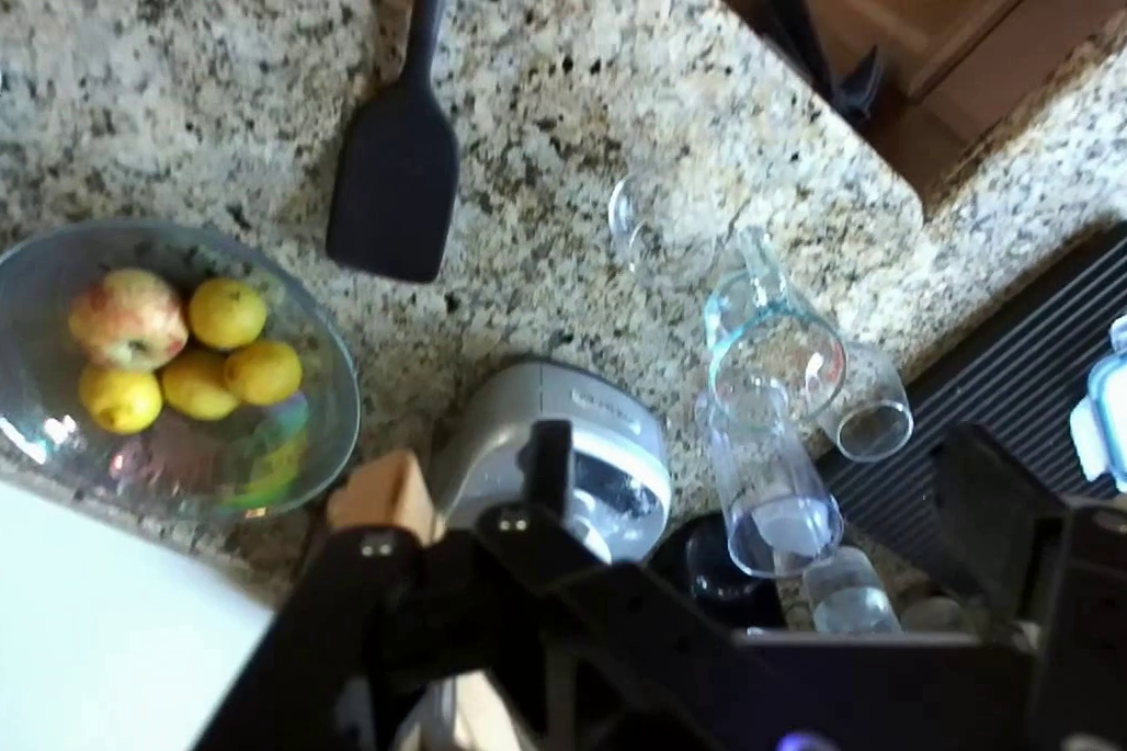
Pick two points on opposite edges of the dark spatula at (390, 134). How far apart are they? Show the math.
Actual size ≈ 8.2 cm
Opposite edges: (349, 126), (457, 147)
Size in the image = √((457 - 349)² + (147 - 126)²) = 110 px
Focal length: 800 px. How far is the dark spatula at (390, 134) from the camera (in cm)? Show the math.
Depth = focal length × actual size / size in the image = 800 × 8.2 / 110 = 59.6 cm
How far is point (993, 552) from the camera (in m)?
0.141
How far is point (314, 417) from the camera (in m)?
0.693
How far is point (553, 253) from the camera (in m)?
0.709
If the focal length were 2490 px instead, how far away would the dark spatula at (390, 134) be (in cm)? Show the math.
Depth = focal length × actual size / size in the image = 2490 × 8.2 / 110 = 185.6 cm
